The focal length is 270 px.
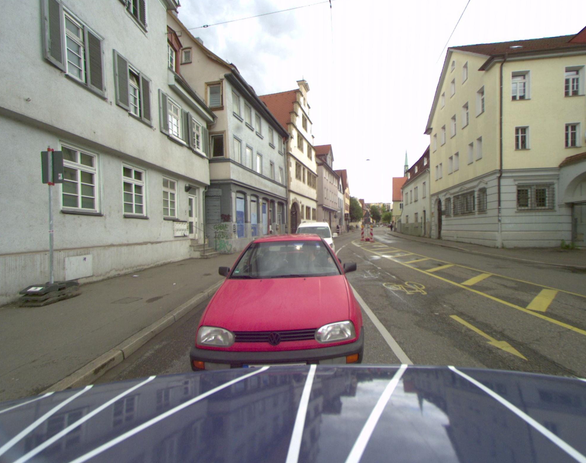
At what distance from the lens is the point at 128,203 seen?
8889 millimetres

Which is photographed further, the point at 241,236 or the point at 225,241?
the point at 241,236

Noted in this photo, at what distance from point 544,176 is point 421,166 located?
64.0ft

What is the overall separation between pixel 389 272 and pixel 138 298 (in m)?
7.40

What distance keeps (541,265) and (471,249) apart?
5.85 metres

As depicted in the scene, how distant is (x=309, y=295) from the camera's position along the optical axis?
119 inches

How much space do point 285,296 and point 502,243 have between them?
16735 mm

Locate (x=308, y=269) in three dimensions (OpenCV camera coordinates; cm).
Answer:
(27, 60, 423)

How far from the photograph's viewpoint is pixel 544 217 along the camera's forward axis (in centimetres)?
1413

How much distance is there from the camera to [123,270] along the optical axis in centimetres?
833

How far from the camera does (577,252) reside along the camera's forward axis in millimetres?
12159

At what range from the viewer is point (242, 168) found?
15.9 metres

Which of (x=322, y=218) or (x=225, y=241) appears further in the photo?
(x=322, y=218)

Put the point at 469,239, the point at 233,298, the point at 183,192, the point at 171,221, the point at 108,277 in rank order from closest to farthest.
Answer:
the point at 233,298, the point at 108,277, the point at 171,221, the point at 183,192, the point at 469,239

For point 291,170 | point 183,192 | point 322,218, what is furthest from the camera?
point 322,218

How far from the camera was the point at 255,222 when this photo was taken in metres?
17.9

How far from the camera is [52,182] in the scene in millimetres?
5527

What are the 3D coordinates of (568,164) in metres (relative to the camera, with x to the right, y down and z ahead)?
(14.88, -3.59, 13.28)

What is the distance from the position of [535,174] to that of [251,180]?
54.3 feet

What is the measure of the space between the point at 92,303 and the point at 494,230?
1859 cm

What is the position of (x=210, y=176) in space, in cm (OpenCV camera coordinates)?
(-433, -291, 1468)

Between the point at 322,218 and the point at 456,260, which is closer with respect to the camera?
the point at 456,260

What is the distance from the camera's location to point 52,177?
5535mm
